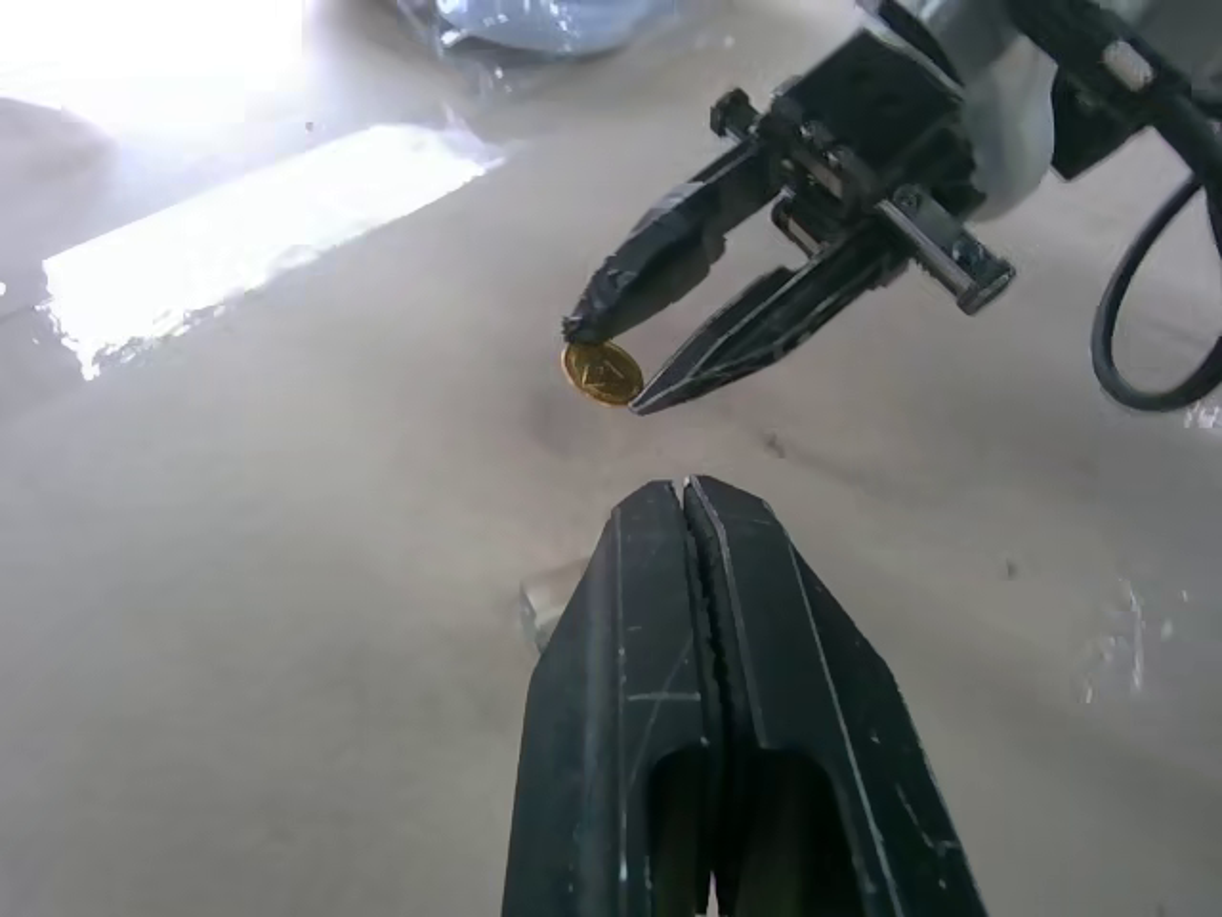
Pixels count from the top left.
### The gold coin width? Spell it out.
two centimetres

